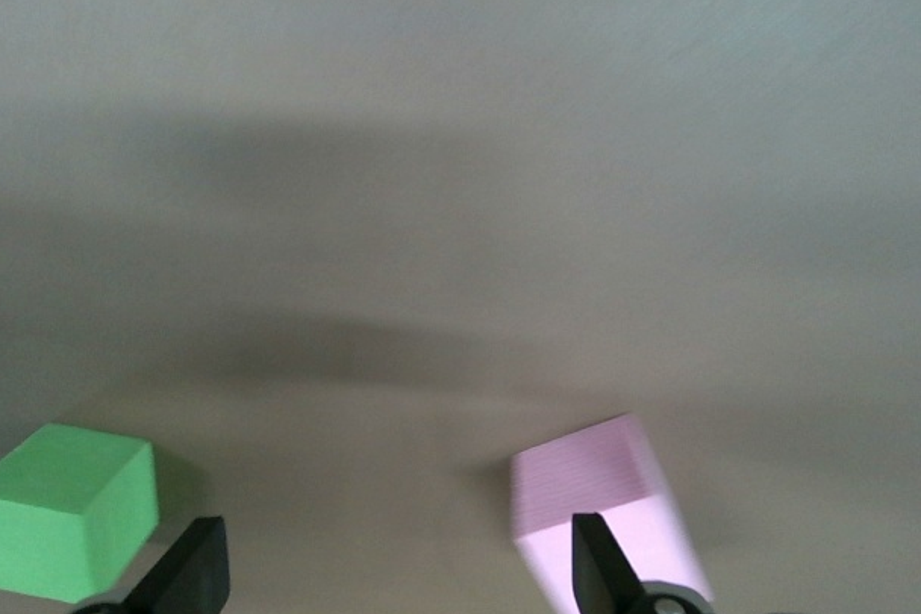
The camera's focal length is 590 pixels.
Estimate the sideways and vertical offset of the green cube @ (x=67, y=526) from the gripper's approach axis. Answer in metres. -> left: 0.162 m and down: 0.054 m
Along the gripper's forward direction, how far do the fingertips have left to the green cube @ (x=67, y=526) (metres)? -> 0.102 m
